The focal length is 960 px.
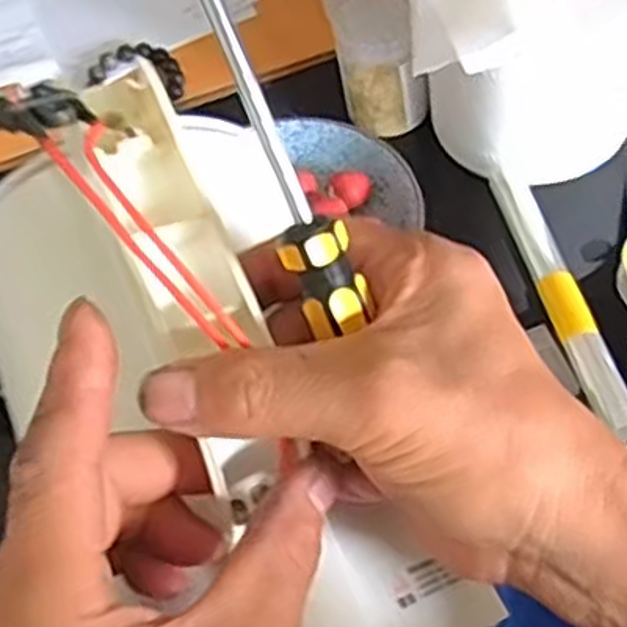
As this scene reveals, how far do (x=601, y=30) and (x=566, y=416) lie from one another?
374 millimetres

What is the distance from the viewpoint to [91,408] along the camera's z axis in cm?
25.2

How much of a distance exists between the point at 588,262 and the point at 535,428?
363 millimetres

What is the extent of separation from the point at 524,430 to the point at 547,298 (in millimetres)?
333

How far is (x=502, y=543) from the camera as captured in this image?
0.255 metres

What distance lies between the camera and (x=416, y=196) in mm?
598

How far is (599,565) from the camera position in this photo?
0.819ft

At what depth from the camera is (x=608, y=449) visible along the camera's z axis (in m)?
0.250

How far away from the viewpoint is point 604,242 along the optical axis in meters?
0.590

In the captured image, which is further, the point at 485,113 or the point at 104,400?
the point at 485,113

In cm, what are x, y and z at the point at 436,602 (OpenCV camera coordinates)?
(4.1, 9.4, 31.0)

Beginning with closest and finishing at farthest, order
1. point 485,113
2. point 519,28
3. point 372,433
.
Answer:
point 372,433
point 519,28
point 485,113

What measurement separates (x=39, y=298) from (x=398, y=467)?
20.5cm

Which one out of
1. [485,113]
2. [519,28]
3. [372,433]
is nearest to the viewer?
[372,433]

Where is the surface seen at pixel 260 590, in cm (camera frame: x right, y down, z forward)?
(-1.3, 7.3, 25.7)

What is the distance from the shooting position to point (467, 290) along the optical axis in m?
0.271

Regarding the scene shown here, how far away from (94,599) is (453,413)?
9.8cm

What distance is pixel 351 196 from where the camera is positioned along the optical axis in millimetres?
611

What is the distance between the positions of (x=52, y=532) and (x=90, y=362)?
0.143 feet

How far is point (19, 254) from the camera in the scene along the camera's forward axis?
40.0 cm

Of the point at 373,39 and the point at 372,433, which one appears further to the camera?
the point at 373,39

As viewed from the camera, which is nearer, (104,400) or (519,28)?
(104,400)

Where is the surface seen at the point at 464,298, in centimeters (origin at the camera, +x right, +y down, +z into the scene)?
(4.3, -0.4, 26.9)
